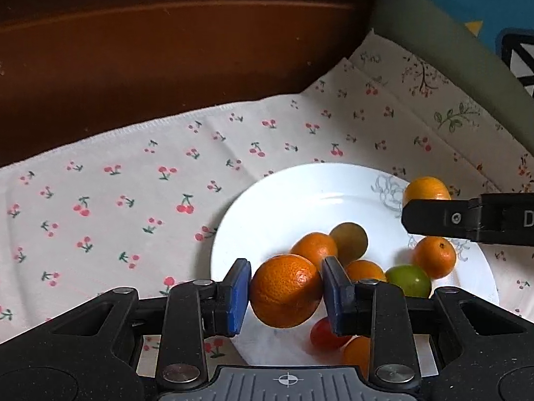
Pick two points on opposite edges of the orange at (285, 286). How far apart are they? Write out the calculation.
True size ≈ 3.0 cm
Edge pixels: (285, 254), (285, 327)
Apparent size = 327 − 254 = 73 px
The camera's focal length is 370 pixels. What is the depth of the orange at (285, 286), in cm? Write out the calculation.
Distance from the camera = focal length × true size ÷ apparent size = 370 × 3.0 ÷ 73 = 15.2 cm
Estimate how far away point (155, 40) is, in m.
0.29
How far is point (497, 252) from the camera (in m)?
0.28
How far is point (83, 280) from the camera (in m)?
0.20
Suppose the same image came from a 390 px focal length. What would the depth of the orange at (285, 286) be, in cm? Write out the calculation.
Distance from the camera = focal length × true size ÷ apparent size = 390 × 3.0 ÷ 73 = 16.0 cm
